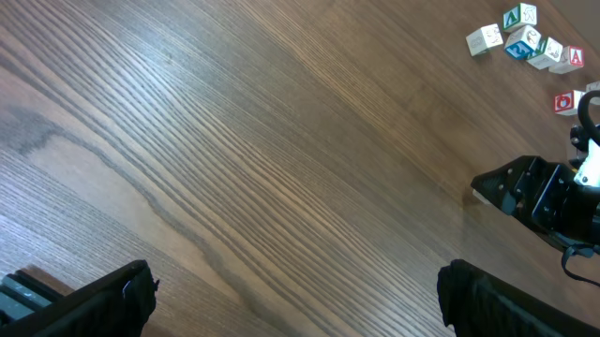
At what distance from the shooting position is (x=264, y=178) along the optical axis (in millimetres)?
353

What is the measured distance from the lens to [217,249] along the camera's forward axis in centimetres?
33.3

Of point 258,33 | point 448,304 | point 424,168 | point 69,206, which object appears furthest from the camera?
point 424,168

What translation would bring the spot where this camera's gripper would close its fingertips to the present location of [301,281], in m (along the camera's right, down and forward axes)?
(0.001, 0.097, 0.259)

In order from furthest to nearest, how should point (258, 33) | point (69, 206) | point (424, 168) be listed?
point (424, 168) → point (258, 33) → point (69, 206)

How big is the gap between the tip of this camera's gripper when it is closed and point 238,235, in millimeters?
257

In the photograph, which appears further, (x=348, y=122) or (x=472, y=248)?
(x=472, y=248)

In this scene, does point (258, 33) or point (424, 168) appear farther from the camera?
point (424, 168)

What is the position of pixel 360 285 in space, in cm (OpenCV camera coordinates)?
(7.3, 14.2, 37.2)

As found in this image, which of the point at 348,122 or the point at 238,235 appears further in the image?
the point at 348,122

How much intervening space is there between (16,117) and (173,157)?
15.0 centimetres

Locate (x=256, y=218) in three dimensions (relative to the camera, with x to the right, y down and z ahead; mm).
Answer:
(-51, 56, 346)

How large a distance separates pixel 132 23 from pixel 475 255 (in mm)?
519

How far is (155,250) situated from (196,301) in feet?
0.230

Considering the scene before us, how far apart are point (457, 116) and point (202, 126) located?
350 mm

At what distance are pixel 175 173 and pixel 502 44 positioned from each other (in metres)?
0.514

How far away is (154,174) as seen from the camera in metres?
0.322

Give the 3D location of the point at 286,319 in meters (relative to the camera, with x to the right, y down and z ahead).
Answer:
(-0.017, 0.172, 0.346)

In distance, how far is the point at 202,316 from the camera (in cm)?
32.3

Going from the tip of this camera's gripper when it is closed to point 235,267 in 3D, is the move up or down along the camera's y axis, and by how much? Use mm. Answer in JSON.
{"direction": "down", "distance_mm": 75}

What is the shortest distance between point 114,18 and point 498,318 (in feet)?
1.333

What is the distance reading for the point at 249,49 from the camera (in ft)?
1.186

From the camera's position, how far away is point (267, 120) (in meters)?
0.360

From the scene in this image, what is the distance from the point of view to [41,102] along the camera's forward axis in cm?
30.1

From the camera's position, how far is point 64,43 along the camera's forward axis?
31.0 cm

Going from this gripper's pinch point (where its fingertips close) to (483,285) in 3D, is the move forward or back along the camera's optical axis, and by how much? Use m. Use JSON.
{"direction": "back", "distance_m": 0.018}

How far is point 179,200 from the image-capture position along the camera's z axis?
0.326m
